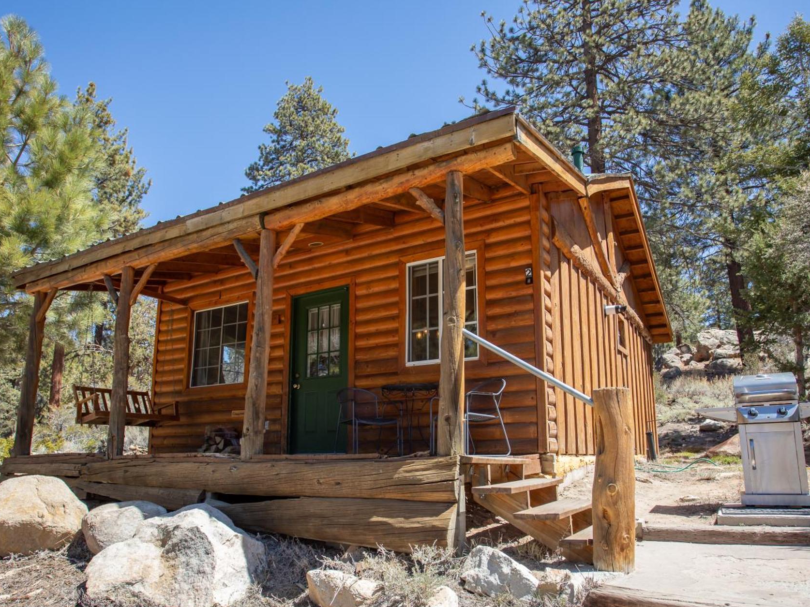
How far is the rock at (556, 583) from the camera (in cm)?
375.8
